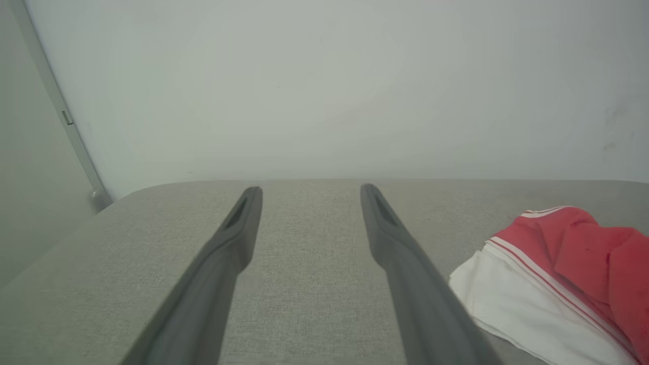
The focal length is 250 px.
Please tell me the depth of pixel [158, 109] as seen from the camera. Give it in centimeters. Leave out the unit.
61.1

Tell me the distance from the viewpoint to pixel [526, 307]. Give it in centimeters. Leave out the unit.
21.7

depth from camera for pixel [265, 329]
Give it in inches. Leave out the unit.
8.4

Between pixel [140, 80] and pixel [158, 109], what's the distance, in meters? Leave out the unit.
0.074

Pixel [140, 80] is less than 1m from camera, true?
Yes

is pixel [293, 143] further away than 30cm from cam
Yes

